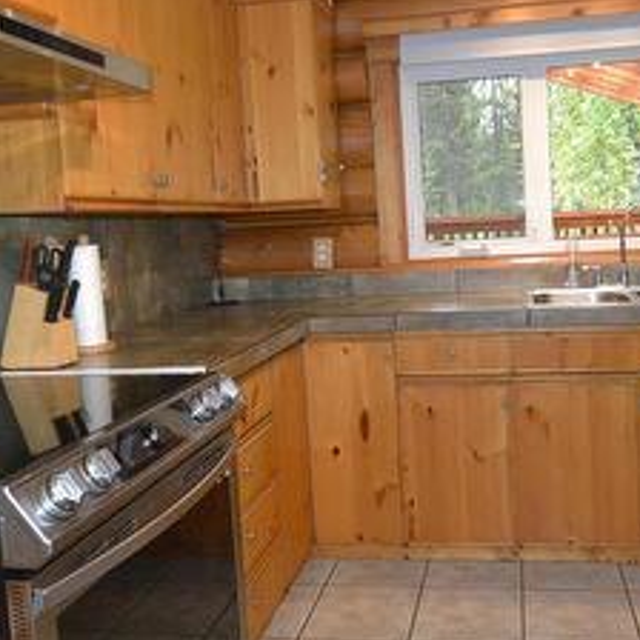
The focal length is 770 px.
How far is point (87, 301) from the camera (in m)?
2.17
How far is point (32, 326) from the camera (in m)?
1.93
